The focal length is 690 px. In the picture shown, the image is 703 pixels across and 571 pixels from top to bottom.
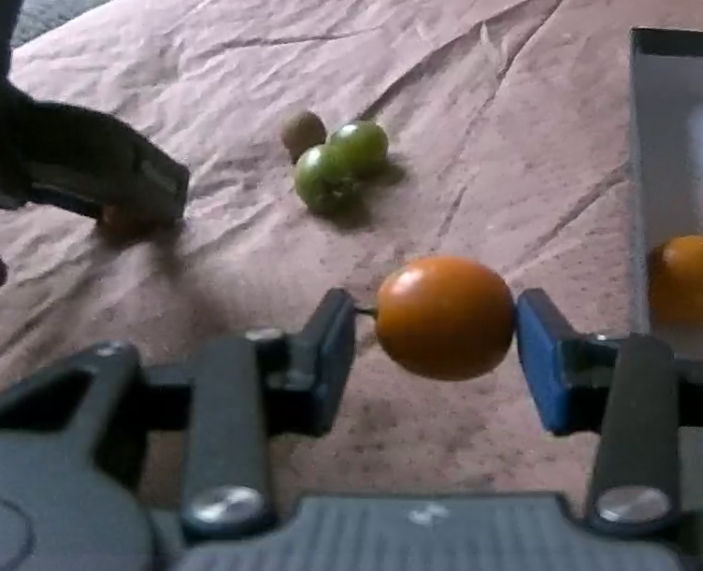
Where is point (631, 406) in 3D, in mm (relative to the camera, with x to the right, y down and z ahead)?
(32, 15, 77)

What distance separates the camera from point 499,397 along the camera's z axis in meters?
0.238

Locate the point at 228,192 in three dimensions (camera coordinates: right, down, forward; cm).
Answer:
(-6.3, -4.6, 35.1)

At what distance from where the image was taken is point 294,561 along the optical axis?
2.16 inches

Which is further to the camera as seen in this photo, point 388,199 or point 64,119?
point 388,199

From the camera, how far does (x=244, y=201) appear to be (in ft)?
1.128

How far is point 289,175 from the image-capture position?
35.9 cm

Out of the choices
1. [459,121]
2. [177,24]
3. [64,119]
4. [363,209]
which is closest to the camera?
[64,119]

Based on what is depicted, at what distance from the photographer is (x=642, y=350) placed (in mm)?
92

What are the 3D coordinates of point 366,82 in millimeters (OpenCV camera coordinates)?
(9, -123, 411)

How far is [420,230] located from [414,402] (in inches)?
3.94

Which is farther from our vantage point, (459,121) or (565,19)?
(565,19)

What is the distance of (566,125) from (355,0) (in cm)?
23.3

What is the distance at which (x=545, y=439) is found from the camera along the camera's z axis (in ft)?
0.727

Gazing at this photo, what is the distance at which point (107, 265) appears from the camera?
308 mm

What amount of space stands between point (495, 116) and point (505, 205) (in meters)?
0.078

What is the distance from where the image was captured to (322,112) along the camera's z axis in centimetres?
39.5

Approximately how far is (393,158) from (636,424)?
295mm

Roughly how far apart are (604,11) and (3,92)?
41.7 centimetres

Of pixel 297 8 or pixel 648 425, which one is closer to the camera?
pixel 648 425

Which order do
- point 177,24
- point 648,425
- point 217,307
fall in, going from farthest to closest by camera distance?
1. point 177,24
2. point 217,307
3. point 648,425

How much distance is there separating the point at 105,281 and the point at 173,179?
80 mm

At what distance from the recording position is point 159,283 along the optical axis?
294 millimetres
